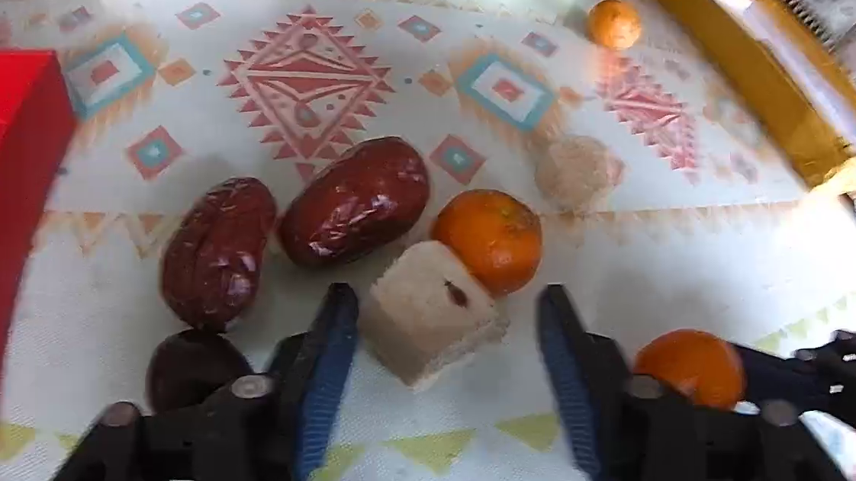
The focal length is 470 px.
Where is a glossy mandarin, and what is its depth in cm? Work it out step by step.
Pixel: (489, 240)
Edges: (454, 197), (535, 274)
Size in the image = sqrt((535 - 454)**2 + (274 - 197)**2) = 112 px
Physical size ~ 3.2 cm
Distance = focal length * physical size / size in the image = 470 * 3.2 / 112 = 13.4 cm
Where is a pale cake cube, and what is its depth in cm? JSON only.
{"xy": [432, 320], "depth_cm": 10.4}
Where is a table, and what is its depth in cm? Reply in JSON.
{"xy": [680, 240], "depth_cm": 18.8}
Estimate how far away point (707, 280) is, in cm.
17.8
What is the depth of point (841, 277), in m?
0.211
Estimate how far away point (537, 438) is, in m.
0.118
